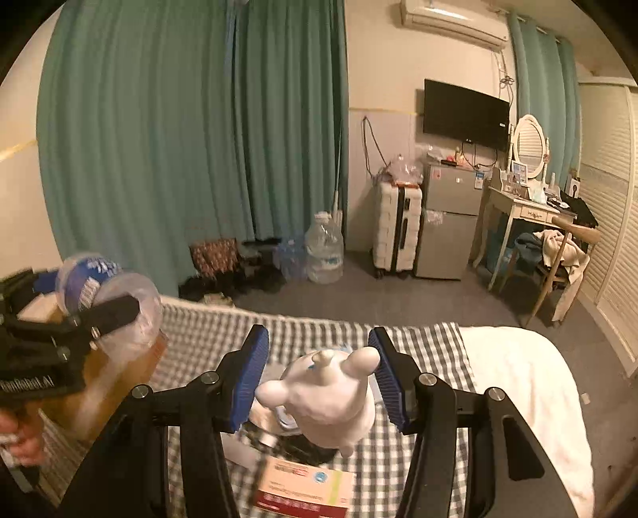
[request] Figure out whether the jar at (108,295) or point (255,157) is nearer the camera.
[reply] jar at (108,295)
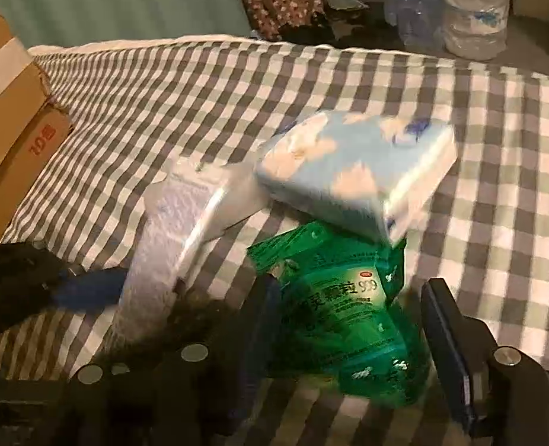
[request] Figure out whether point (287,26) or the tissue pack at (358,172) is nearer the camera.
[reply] tissue pack at (358,172)
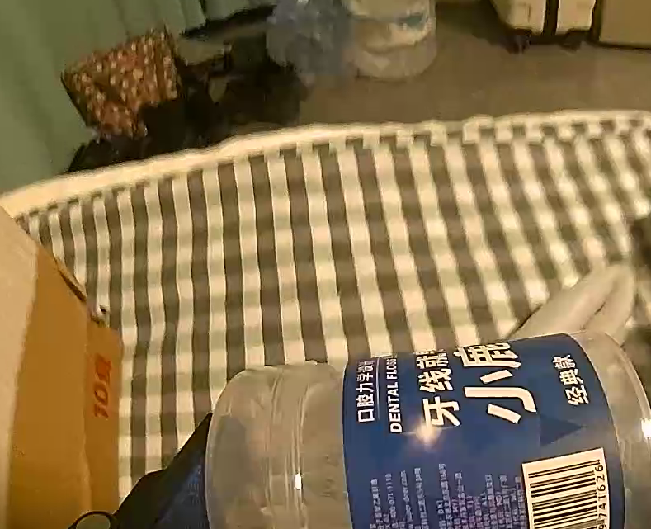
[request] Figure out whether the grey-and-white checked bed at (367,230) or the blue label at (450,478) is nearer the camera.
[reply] blue label
